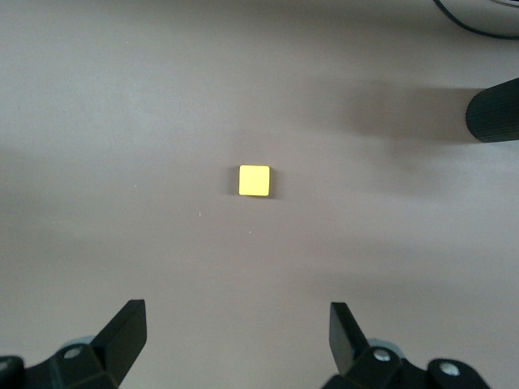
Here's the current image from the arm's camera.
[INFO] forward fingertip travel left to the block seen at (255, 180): 37 cm.
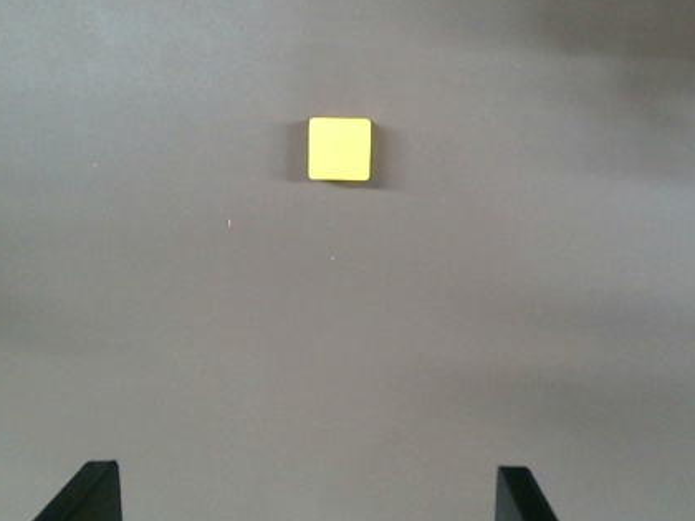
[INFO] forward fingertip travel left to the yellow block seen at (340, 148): 36 cm.
